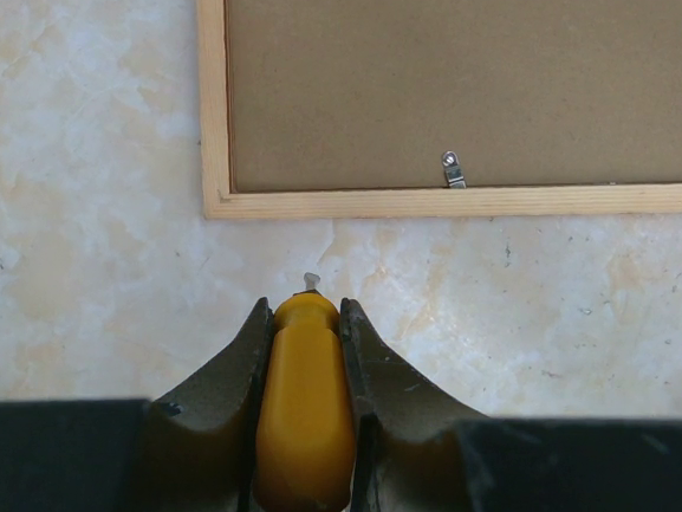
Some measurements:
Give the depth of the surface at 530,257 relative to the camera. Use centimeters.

28.0 cm

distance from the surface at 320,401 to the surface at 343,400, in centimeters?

0.4 cm

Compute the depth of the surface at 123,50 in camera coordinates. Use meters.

0.272 m

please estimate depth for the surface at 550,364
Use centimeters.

28.5 cm

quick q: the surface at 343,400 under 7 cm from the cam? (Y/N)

N

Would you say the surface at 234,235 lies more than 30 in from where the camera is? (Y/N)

N

